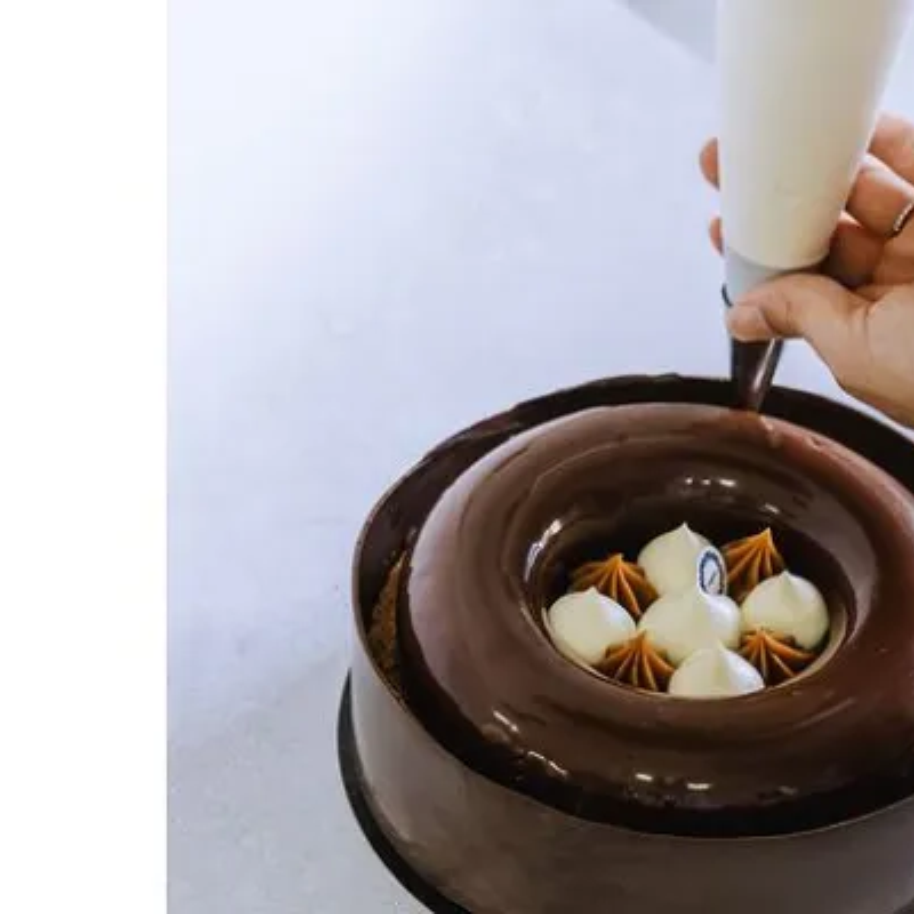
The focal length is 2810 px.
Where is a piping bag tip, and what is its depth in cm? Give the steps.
Location: (752, 369)
Edges: (725, 286), (757, 410)
Size in pixels = √((757 − 725)² + (410 − 286)²) = 128 px
Physical size ≈ 4.4 cm
Depth = focal length × physical size ÷ size in pixels = 2810 × 4.4 ÷ 128 = 96.6 cm
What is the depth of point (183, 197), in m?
1.199
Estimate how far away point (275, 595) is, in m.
1.054
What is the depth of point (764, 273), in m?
0.886
